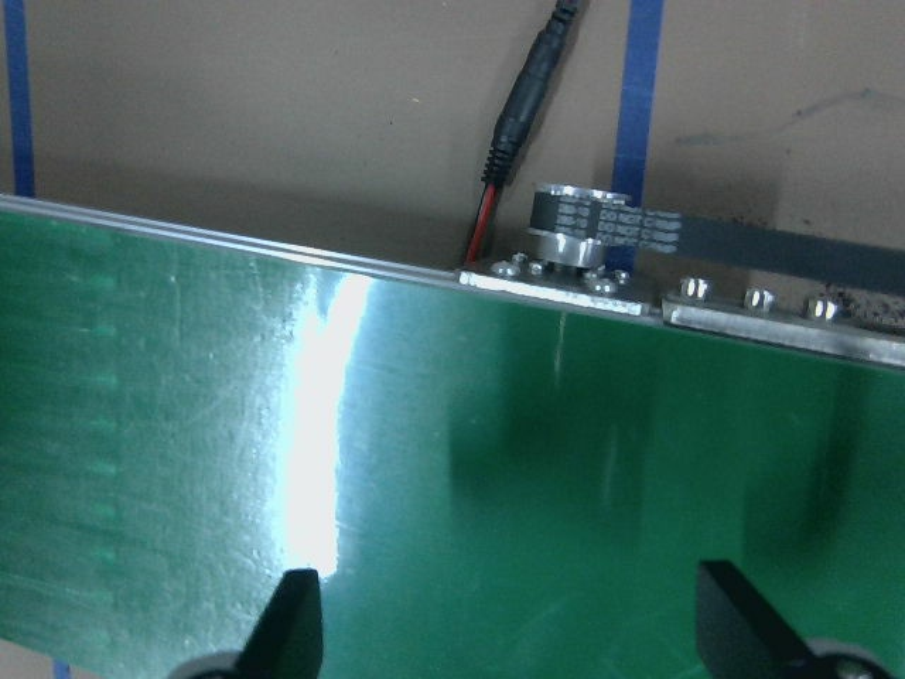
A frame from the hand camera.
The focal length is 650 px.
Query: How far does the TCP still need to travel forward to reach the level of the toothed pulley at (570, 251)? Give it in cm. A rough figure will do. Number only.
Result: 3
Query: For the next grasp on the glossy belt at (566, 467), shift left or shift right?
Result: right
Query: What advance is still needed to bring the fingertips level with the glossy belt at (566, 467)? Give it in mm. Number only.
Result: 8
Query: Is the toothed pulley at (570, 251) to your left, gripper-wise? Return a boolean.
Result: False
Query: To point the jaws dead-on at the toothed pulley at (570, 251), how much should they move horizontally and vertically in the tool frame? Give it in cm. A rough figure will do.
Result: 2 right; 8 up
